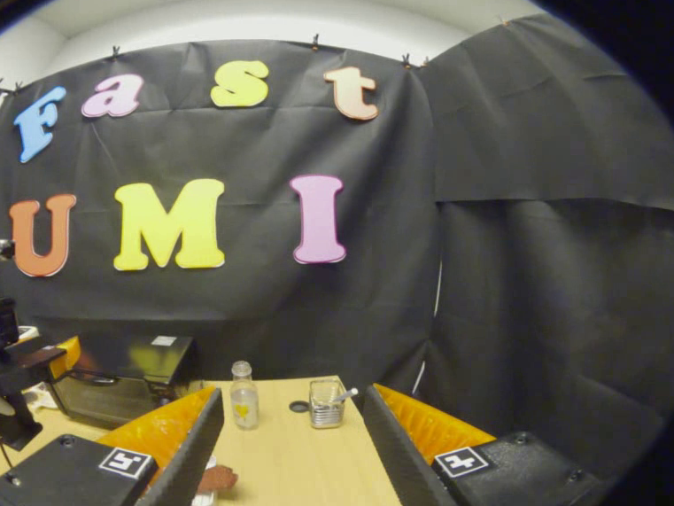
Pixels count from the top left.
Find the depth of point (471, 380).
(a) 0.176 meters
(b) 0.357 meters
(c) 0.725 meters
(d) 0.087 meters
c
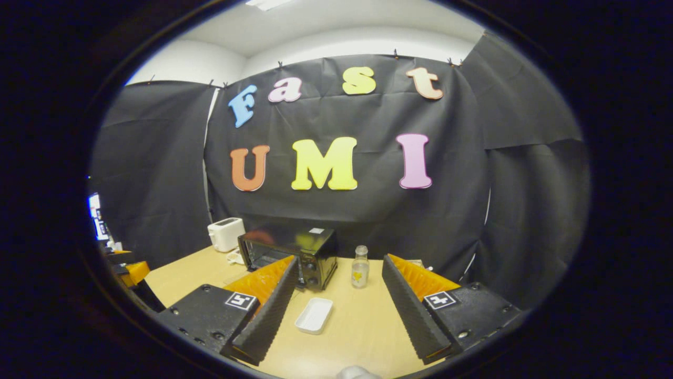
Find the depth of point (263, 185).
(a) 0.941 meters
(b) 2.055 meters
a
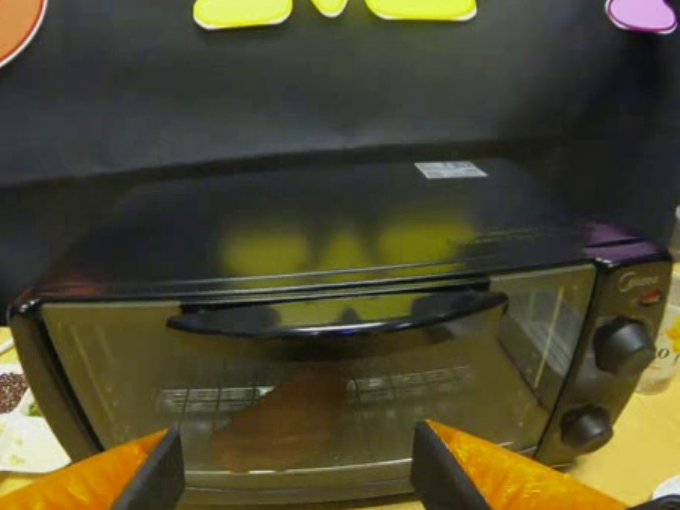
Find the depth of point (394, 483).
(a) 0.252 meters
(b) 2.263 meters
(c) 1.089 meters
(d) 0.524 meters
a
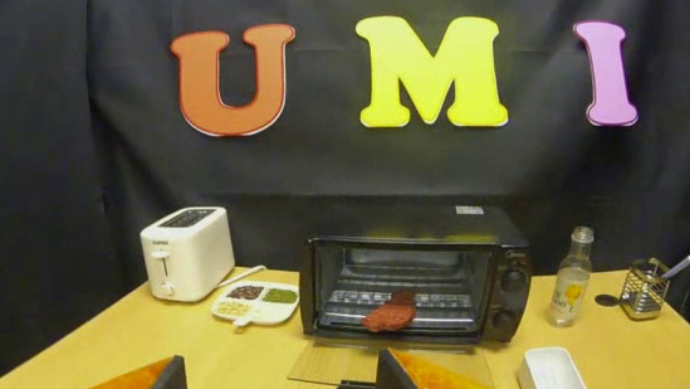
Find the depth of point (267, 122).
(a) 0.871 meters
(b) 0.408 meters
a
